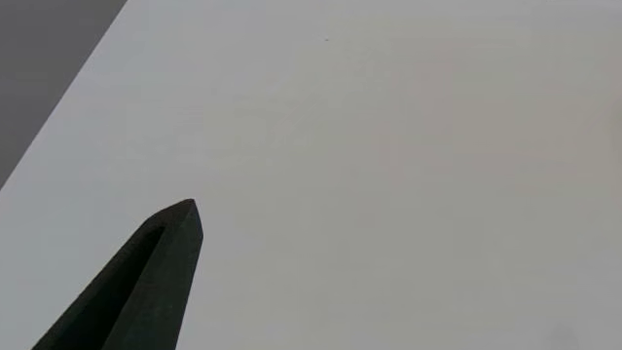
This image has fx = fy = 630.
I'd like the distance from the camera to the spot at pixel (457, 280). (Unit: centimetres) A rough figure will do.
33
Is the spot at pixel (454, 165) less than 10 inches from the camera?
No
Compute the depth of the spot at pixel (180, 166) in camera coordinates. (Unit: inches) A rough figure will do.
16
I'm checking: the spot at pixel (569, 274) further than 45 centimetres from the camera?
No
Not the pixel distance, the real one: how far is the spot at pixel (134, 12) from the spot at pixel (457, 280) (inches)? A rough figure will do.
15
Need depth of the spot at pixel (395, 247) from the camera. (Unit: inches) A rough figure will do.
14
